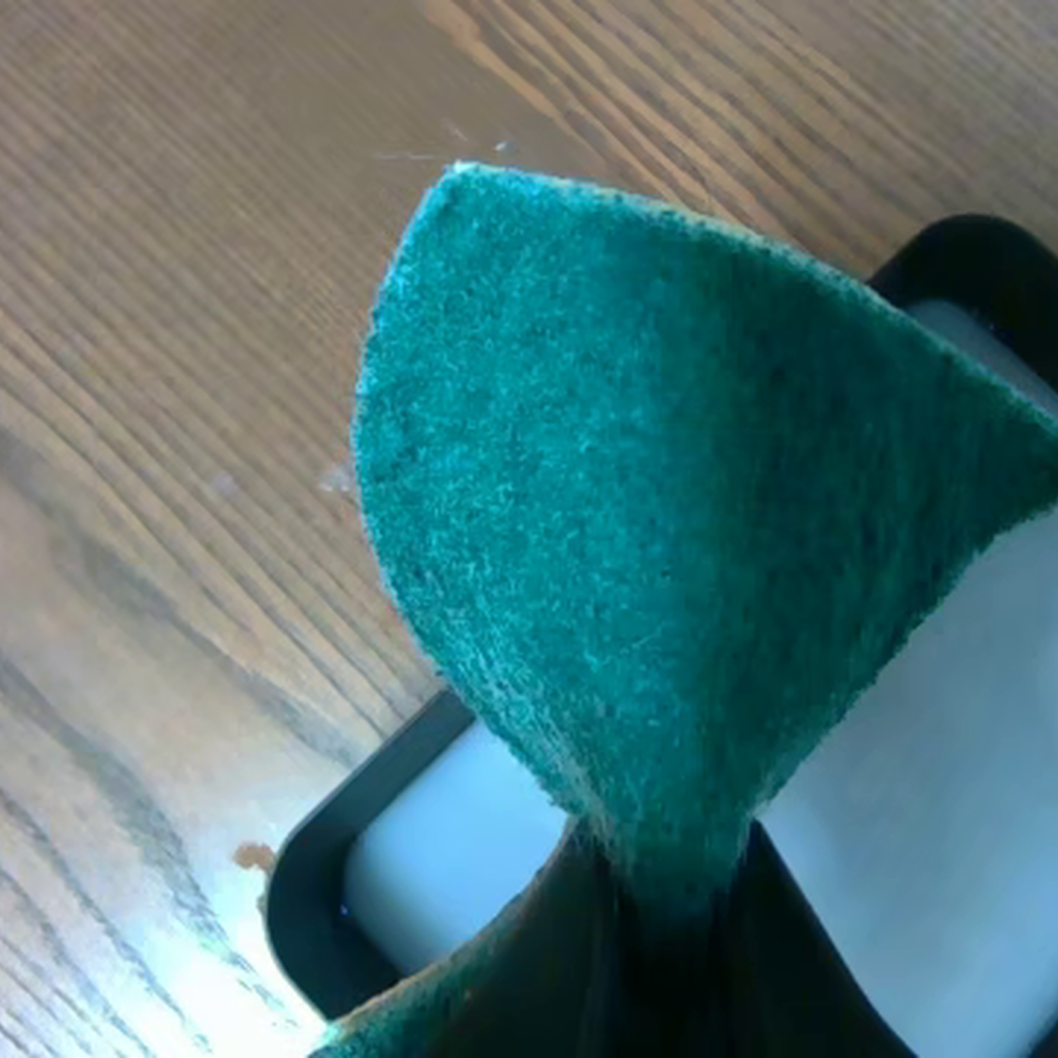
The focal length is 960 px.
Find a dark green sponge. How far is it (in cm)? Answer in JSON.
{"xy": [697, 468], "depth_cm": 7.9}
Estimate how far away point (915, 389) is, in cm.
8.4
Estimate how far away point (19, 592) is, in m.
0.266
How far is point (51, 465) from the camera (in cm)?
27.3
